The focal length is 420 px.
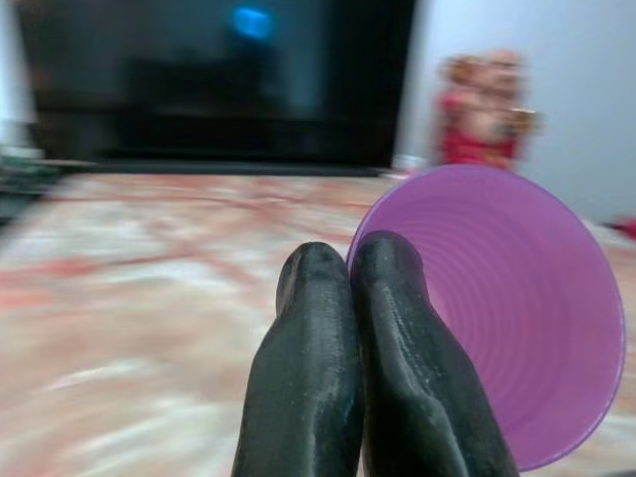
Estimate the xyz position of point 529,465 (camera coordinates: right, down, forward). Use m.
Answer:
(0.049, 0.052, 0.096)

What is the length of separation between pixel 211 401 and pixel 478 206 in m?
0.236

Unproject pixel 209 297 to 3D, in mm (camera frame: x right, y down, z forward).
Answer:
(-106, 58, 409)

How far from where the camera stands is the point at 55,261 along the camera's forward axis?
18.26 inches

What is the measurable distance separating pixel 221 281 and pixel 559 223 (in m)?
0.369

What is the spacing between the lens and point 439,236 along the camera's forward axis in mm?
138

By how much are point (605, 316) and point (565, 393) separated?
0.075 feet

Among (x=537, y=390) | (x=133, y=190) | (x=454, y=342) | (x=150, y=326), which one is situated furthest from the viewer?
(x=133, y=190)

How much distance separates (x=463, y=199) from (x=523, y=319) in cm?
4.3

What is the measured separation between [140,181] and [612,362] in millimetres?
847

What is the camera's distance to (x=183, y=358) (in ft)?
1.068

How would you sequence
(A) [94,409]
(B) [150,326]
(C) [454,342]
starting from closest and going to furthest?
1. (C) [454,342]
2. (A) [94,409]
3. (B) [150,326]

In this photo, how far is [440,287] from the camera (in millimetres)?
150

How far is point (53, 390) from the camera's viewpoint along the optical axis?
289 mm

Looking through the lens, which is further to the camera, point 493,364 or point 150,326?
point 150,326

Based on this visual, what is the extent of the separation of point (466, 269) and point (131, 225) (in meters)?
0.525

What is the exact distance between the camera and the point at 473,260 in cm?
14.0

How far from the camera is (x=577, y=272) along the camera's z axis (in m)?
0.117

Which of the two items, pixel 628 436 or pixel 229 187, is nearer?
pixel 628 436

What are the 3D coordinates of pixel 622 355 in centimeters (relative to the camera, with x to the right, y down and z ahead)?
(7.6, 2.9, 10.4)

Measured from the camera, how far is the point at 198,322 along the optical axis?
371mm

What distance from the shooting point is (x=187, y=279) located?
17.28 inches

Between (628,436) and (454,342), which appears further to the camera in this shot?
(628,436)
